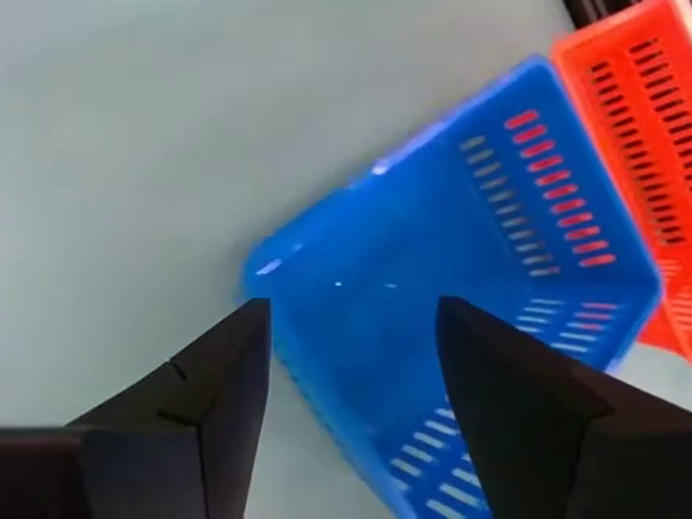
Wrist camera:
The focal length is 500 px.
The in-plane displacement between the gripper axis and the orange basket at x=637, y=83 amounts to 16.1 centimeters to the right and 4.2 centimeters up.
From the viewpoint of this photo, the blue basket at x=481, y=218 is 24.2 centimeters away.
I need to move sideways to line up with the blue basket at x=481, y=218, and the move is 6.7 centimeters to the right.
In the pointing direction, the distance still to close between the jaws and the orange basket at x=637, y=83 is 18.6 centimeters.
